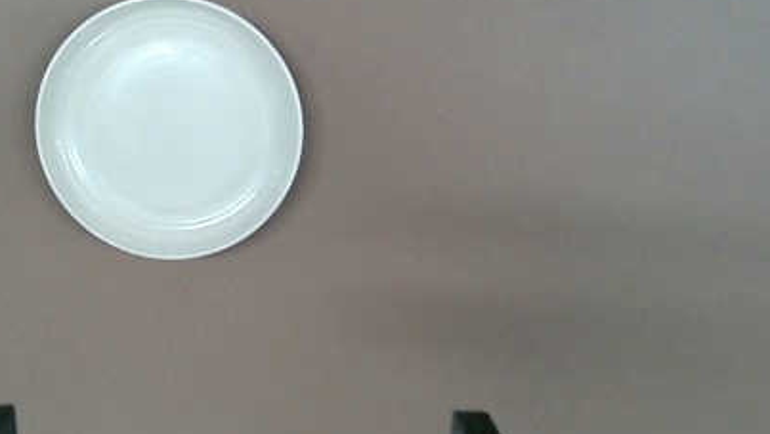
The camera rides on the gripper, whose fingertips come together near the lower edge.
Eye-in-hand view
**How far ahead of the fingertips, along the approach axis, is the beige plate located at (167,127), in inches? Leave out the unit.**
16.3

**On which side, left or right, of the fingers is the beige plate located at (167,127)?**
left

